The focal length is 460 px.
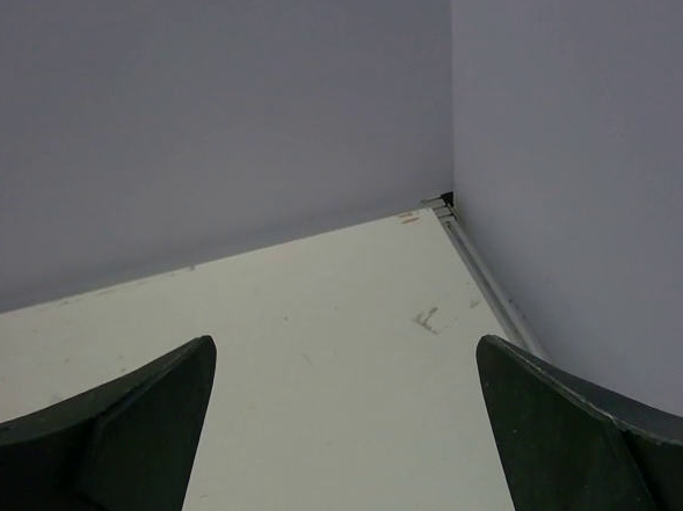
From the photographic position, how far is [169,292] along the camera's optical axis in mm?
775

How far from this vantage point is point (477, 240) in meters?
0.78

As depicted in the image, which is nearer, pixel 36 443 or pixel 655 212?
pixel 36 443

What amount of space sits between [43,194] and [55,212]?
0.04 m

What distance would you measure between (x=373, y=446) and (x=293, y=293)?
289mm

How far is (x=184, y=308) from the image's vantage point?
0.74 metres

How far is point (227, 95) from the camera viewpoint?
702 millimetres

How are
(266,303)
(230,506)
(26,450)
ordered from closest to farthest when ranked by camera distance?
(26,450), (230,506), (266,303)

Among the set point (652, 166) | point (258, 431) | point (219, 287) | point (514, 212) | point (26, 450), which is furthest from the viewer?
point (219, 287)

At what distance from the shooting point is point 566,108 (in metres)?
0.46

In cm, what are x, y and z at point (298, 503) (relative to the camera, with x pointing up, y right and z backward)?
(-26.3, -4.5, -47.2)

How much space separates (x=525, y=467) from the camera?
105 millimetres

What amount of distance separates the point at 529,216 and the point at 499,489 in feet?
1.08

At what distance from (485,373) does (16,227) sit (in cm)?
87.1

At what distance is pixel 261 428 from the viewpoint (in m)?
0.55

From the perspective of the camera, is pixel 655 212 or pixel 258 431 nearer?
pixel 655 212

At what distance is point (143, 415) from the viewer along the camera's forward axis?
0.10 m

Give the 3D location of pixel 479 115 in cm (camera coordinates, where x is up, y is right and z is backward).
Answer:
(20.6, 20.3, -67.4)

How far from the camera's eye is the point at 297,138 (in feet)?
2.50

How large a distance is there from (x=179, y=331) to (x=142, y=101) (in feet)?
1.15

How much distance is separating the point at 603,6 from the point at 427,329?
40.5cm

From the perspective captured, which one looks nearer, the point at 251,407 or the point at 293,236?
the point at 251,407

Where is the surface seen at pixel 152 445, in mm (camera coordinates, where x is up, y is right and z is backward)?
(-42, -42, -100)
